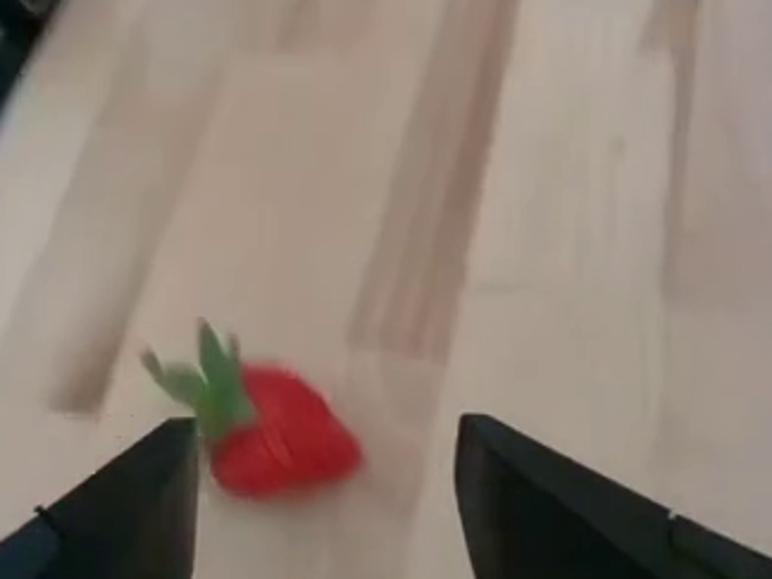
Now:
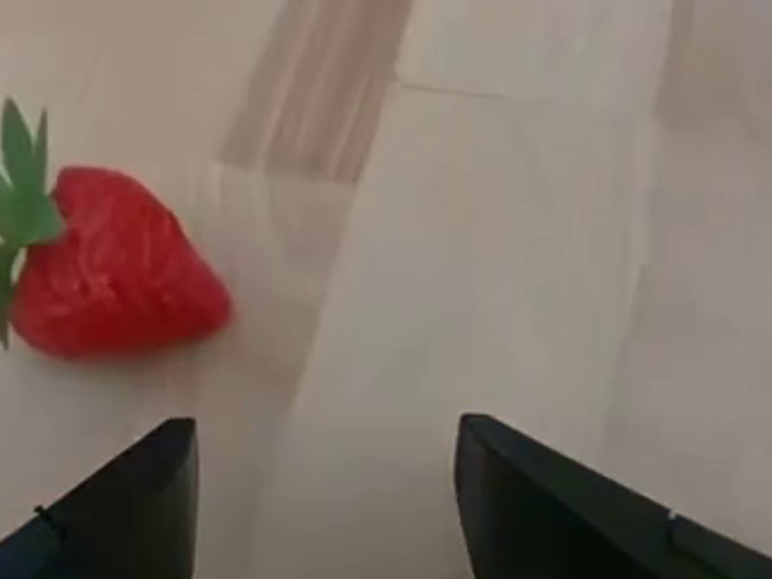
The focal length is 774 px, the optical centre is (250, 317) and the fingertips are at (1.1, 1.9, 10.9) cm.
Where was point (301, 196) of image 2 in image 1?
[405, 371]
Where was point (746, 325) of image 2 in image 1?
[743, 450]
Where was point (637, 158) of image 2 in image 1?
[650, 326]
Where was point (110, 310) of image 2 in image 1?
[276, 460]
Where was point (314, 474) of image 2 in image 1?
out of view
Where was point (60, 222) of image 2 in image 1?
[245, 405]
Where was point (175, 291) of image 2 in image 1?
[320, 444]
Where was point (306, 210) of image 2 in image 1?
[410, 382]
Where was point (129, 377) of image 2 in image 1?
[293, 514]
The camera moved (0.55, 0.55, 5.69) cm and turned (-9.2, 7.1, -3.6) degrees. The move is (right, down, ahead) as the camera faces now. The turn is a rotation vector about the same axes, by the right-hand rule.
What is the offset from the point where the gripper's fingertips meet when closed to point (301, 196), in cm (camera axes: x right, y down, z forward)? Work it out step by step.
Same point in image 1: (405, 371)
Lens distortion: small
With the camera's turn undone = (405, 371) rotated by (9.2, -7.1, 3.6) degrees = (307, 253)
Disparity in y = 253 - 196 = 57 px
Pixels from centre = 253 - 317 = -64 px
Depth = (focal length · move down - pixels from centre · move ahead) / disparity = (774 · 0.55 - (-64) · 5.69) / 57 = (425.7 - (-364.16)) / 57 = 789.86 / 57 = 13.9 cm
Right of the camera = (x - centre x) · depth / focal length = (301 - 250) · 13.9 / 774 = 0.9 cm
Down from the camera = (y - centre y) · depth / focal length = (196 - 317) · 13.9 / 774 = -2.2 cm
From the fingertips = (right, down, depth) - fingertips = (0.9, -2.2, 13.9) - (1.1, 1.9, 10.9) = (-0.2, -4.1, 3.0) cm
Between the fingers? no
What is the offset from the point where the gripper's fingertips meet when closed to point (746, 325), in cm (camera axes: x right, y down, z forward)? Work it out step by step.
Same point in image 1: (743, 450)
Lens distortion: small
With the camera's turn undone = (743, 450) rotated by (9.2, -7.1, 3.6) degrees = (606, 345)
Disparity in x = 606 - 746 = -140 px
Pixels from centre = 606 - 250 = 356 px
Depth = (focal length · move right - pixels from centre · move ahead) / disparity = (774 · 0.55 - 356 · 5.69) / (-140) = (425.7 - 2025.64) / (-140) = -1599.94 / (-140) = 11.4 cm
Right of the camera = (x - centre x) · depth / focal length = (746 - 250) · 11.4 / 774 = 7.3 cm
Down from the camera = (y - centre y) · depth / focal length = (325 - 317) · 11.4 / 774 = 0.1 cm
From the fingertips = (right, down, depth) - fingertips = (7.3, 0.1, 11.4) - (1.1, 1.9, 10.9) = (6.2, -1.8, 0.5) cm
Between the fingers? no
